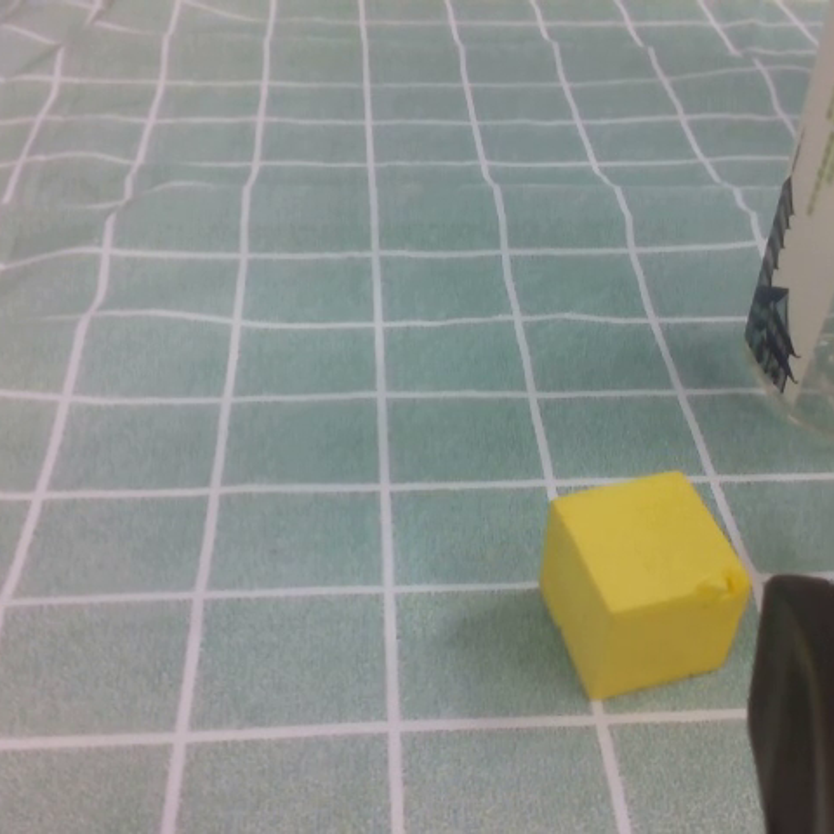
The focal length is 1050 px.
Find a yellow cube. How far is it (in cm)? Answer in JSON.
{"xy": [642, 582], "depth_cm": 22.7}
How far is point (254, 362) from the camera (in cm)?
33.7
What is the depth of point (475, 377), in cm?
33.6
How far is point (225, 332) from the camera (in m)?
0.348
